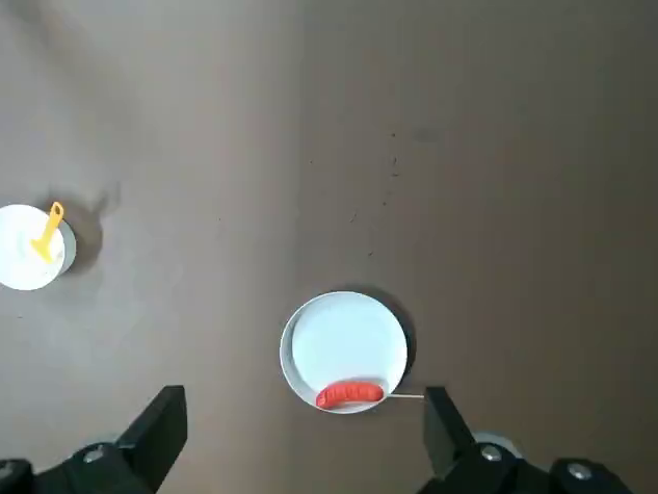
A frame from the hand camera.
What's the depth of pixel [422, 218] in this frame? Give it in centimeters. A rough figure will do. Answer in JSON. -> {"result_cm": 58}
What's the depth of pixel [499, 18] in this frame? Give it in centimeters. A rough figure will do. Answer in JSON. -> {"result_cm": 55}
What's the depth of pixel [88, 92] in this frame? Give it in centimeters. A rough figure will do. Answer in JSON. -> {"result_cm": 57}
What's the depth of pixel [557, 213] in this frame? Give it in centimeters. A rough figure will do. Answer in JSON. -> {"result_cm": 57}
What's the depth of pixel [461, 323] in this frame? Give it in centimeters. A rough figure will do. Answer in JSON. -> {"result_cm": 59}
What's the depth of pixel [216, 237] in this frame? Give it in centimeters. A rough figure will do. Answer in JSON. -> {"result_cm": 59}
